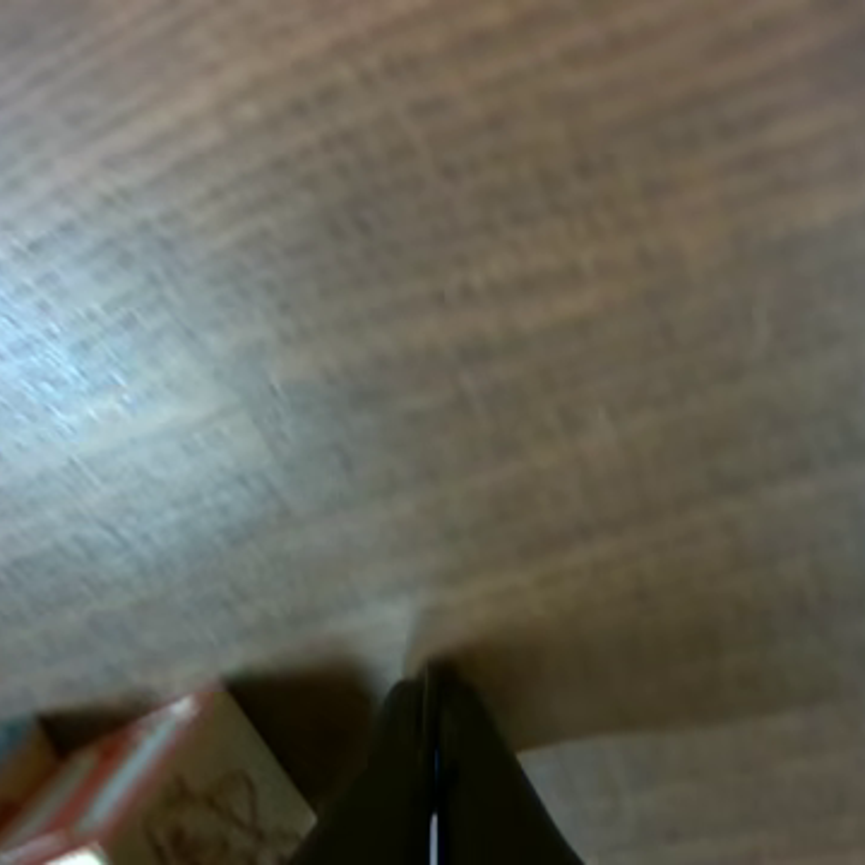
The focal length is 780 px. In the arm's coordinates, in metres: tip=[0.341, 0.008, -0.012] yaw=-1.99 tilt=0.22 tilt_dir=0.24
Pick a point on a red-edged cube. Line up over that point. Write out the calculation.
Red-edged cube: at (145, 782)
Going straight down, the gripper lands at: (438, 704)
Gap right in the picture ≈ -0.030 m
Gap up in the picture ≈ -0.001 m
Picture right, in the arm's axes = (cos(yaw), sin(yaw)) = (cos(-1.99), sin(-1.99)) = (-0.407, -0.913)
Picture up, in the arm's axes = (-sin(yaw), cos(yaw)) = (0.913, -0.407)
Move = gap right × picture right + gap up × picture up = -0.030 × (-0.407, -0.913) + (-0.001) × (0.913, -0.407) = (0.011, 0.028) m
Target = tip + move = (0.341, 0.008) + (0.011, 0.028) = (0.352, 0.036) m
Length of the move = √(0.011² + 0.028²) = 0.030 m
Lined up already (within 0.02 m)? 0.030 ≥ 0.02, so no
